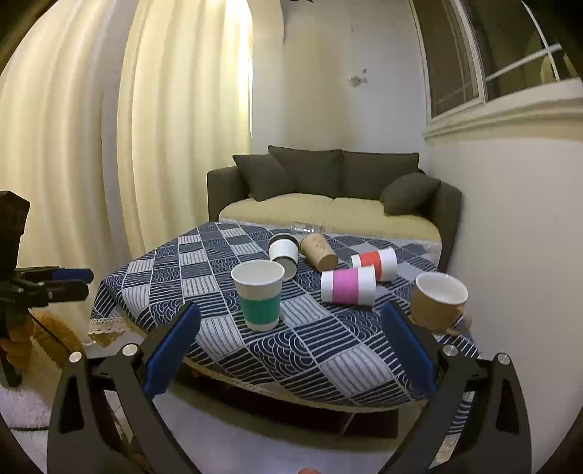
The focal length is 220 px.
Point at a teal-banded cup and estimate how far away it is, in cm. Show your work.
Location: (258, 279)
Endpoints: (250, 329), (259, 260)
Apparent span = √((259 − 250)² + (329 − 260)²) = 70 px
Physical span ≈ 10.8 cm
Distance = focal length × physical span / apparent span = 220 × 10.8 / 70 = 33.9 cm
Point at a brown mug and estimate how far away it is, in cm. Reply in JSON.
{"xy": [432, 311], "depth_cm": 28.1}
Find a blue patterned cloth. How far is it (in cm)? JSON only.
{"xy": [327, 353], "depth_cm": 27.8}
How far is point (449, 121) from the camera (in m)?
0.83
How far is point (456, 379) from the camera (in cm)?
4.8
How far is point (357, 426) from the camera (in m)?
0.36
